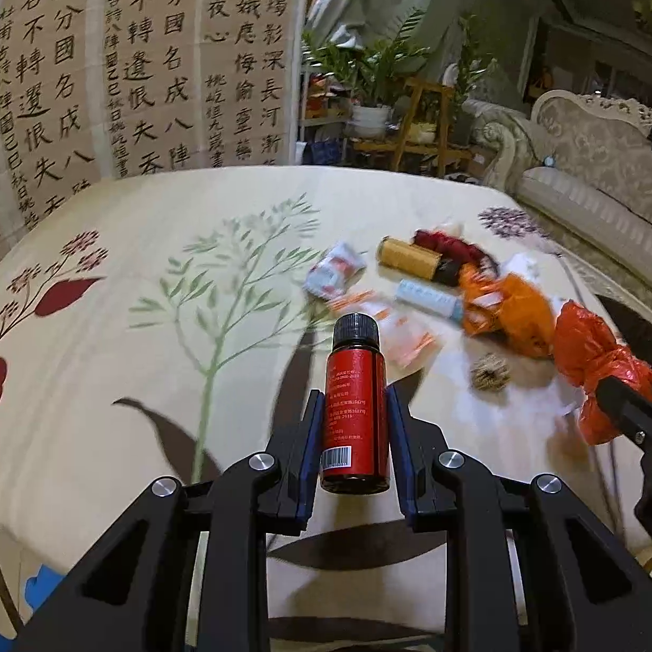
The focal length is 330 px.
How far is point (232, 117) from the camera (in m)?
0.791
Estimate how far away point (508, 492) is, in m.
0.068
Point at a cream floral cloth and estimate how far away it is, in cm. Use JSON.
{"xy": [113, 334], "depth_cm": 19.1}
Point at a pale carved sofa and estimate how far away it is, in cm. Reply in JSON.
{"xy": [609, 174], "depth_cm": 138.4}
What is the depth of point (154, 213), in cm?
32.6
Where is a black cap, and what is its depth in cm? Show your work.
Location: (356, 331)
Edge pixels: (333, 331), (377, 331)
Apparent size = 377 - 333 = 44 px
True size ~ 1.8 cm
Distance = focal length * true size / apparent size = 330 * 1.8 / 44 = 13.5 cm
